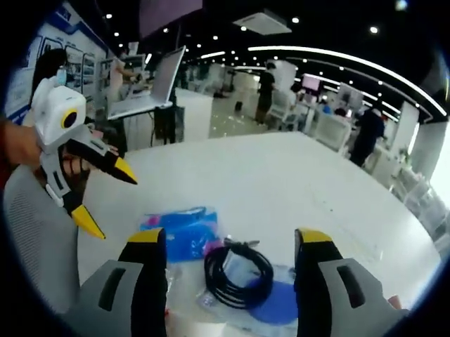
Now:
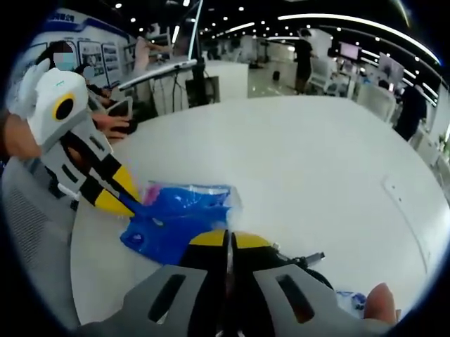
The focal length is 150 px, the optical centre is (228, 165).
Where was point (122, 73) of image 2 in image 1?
[95, 89]
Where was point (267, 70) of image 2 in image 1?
[231, 100]
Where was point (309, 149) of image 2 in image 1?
[252, 180]
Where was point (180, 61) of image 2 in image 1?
[159, 102]
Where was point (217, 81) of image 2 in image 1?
[183, 112]
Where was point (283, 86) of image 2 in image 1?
[244, 116]
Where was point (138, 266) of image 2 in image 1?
hidden
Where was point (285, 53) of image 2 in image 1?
[250, 83]
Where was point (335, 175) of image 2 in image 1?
[270, 197]
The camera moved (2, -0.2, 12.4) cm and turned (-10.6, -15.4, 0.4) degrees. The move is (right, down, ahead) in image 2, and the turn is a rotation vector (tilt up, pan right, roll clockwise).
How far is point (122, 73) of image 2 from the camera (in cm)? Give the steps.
Match in image 1: (95, 89)
Lens distortion: too large to triangulate
Depth by eye ≈ 254.6 cm
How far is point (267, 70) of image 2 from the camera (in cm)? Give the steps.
Match in image 1: (231, 100)
Lens distortion: too large to triangulate
Depth by eye ≈ 390.2 cm
